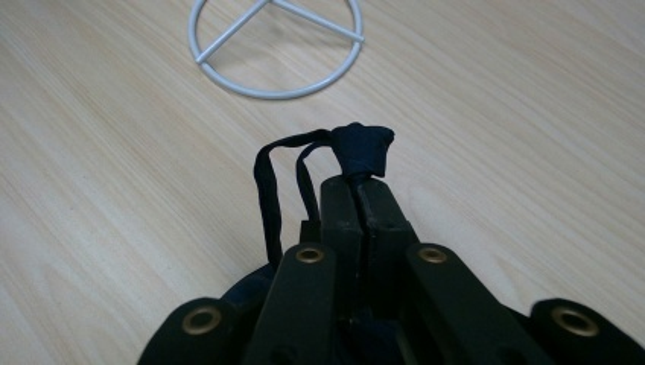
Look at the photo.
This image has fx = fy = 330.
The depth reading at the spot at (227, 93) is 23.9 centimeters.
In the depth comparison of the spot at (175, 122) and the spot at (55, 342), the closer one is the spot at (55, 342).
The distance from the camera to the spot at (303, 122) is 23.4 centimeters.
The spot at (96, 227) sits 20.4 centimeters from the camera.
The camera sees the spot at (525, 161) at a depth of 23.2 centimeters.
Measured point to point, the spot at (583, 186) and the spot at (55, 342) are 34.4 centimeters apart.
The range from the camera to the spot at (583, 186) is 22.8 centimeters.
